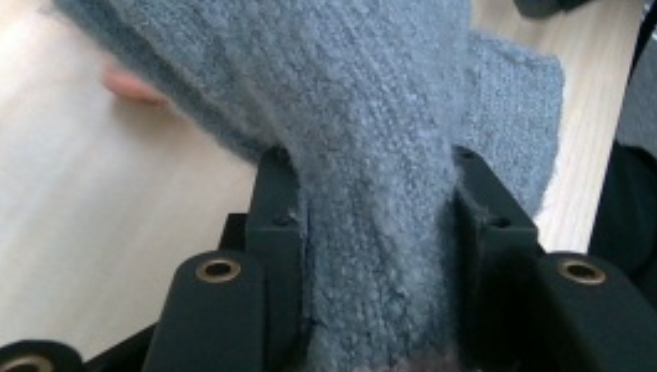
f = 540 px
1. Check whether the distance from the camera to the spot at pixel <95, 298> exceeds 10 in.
no
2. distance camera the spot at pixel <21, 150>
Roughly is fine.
Relative to the camera, the spot at pixel <21, 150> sits at a depth of 8 in.
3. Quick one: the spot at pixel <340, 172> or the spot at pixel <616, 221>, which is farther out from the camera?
In this photo, of the spot at pixel <616, 221> and the spot at pixel <340, 172>, the more distant one is the spot at pixel <616, 221>.
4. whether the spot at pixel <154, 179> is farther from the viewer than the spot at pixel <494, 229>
yes
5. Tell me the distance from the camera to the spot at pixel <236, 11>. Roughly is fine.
The depth of the spot at pixel <236, 11> is 4 in.
